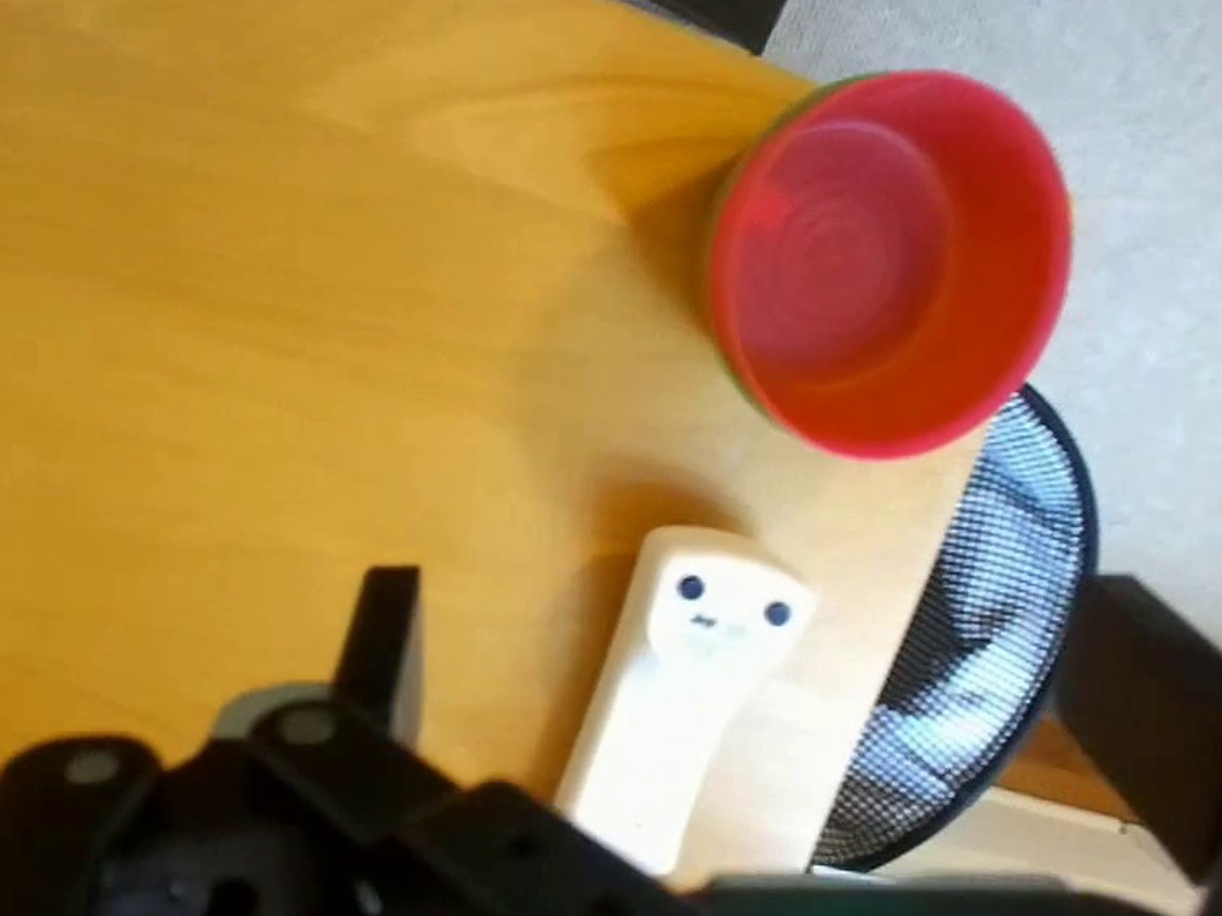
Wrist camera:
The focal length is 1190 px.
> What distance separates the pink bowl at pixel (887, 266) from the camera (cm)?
The distance between the lens and the pink bowl at pixel (887, 266) is 41.3 cm.
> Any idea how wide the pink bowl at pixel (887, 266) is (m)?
Width-wise, the pink bowl at pixel (887, 266) comes in at 0.116 m.
